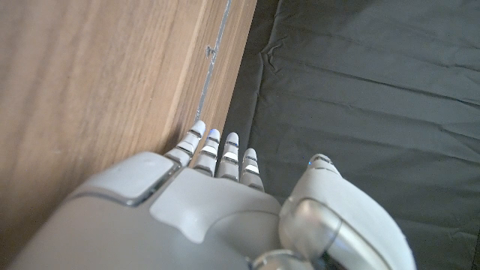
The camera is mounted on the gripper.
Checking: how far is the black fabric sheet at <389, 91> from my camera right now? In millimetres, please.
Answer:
About 518 mm.
